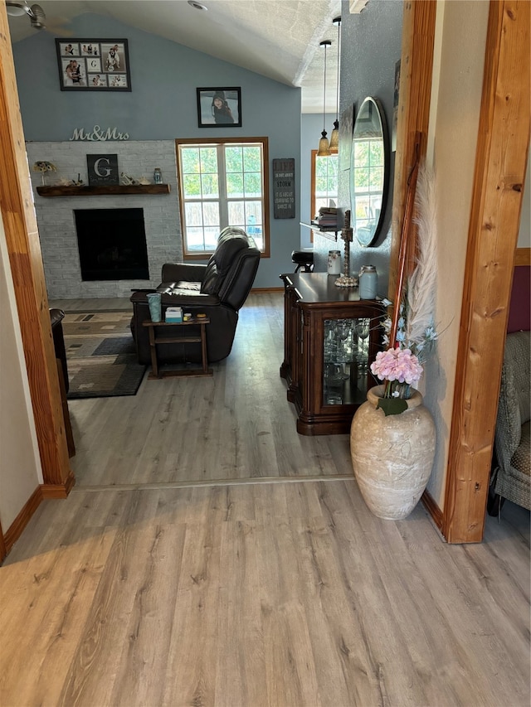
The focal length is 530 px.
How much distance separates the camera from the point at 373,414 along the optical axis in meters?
2.23

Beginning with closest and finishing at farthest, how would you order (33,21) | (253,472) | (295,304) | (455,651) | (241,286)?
(455,651), (253,472), (295,304), (241,286), (33,21)

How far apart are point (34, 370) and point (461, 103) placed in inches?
81.2

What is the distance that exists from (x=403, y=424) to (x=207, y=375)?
92.6 inches

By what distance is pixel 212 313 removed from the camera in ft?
14.0

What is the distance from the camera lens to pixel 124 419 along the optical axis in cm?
345

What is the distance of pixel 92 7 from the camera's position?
6520 millimetres

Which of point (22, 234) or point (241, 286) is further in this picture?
point (241, 286)

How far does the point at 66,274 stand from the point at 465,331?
6615 millimetres

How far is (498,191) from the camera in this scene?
1.77m

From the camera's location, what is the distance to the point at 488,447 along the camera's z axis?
204 cm

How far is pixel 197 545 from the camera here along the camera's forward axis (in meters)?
2.18

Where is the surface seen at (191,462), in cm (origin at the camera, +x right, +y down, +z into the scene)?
(-40, 59, 287)

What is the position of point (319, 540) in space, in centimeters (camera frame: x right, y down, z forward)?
(23, 78, 219)

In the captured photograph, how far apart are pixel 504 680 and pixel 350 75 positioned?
369 centimetres

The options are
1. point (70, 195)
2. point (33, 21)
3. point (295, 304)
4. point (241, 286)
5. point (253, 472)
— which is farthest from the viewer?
point (70, 195)

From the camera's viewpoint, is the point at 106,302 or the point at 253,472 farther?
the point at 106,302

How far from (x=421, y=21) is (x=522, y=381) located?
1531 millimetres

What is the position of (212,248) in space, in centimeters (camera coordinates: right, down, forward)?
(-76, -153, 764)

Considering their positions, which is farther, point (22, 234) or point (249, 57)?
point (249, 57)

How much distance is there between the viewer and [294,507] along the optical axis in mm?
2430

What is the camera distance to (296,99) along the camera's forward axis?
710 cm

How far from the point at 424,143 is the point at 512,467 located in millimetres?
1401
